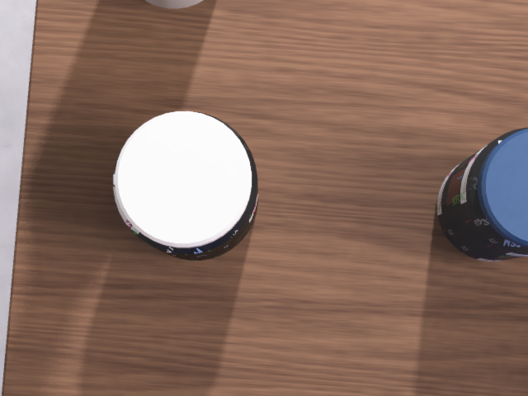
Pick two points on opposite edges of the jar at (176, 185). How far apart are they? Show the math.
Real span ≈ 8.4 cm
Opposite edges: (113, 185), (257, 185)
Span in the image = 257 − 113 = 144 px
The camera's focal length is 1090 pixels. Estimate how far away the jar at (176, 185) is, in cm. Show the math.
Distance from the camera = focal length × real span / span in the image = 1090 × 8.4 / 144 = 63.6 cm
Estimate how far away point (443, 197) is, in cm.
72.1
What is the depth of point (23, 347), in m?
0.742
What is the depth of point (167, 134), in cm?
62.5
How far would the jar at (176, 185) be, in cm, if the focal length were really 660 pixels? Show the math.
Distance from the camera = focal length × real span / span in the image = 660 × 8.4 / 144 = 38.5 cm
